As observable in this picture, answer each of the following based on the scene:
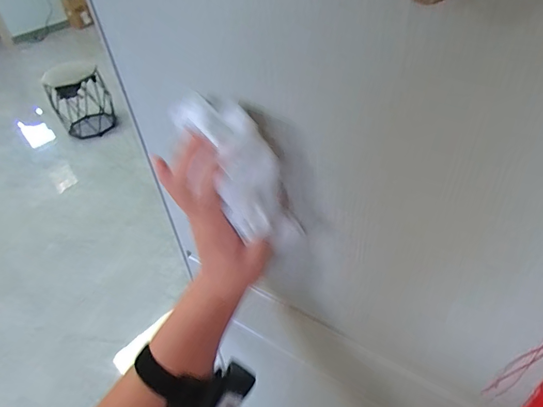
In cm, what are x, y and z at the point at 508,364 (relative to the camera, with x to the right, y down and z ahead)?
(17.4, 11.8, 29.0)

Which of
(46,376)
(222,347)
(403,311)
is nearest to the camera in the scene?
(403,311)

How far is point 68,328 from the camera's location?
64.43 inches

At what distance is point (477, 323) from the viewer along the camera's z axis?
0.285 m

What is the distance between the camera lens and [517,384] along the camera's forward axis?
0.975 feet

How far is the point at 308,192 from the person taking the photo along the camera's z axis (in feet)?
0.966

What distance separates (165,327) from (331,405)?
1004 millimetres

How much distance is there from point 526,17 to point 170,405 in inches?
14.33

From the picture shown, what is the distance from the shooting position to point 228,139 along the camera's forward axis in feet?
0.885

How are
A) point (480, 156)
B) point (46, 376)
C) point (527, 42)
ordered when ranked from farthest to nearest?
1. point (46, 376)
2. point (480, 156)
3. point (527, 42)

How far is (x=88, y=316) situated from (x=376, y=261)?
5.532 feet

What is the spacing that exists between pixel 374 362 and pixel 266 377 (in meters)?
0.902

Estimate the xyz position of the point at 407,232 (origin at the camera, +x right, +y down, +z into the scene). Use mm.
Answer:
(88, 19, 255)

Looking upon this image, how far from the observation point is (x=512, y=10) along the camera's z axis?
0.520 ft

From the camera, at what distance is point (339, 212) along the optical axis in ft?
0.954

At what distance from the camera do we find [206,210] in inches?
11.88

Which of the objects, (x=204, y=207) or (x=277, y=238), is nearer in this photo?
(x=204, y=207)

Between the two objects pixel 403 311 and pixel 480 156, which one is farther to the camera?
pixel 403 311

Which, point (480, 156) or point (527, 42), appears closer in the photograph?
point (527, 42)

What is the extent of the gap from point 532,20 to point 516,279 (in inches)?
5.97

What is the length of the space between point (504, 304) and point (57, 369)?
1771 millimetres

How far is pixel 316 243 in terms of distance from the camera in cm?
32.9

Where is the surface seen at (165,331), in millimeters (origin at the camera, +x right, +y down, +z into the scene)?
(-97, 117, 360)
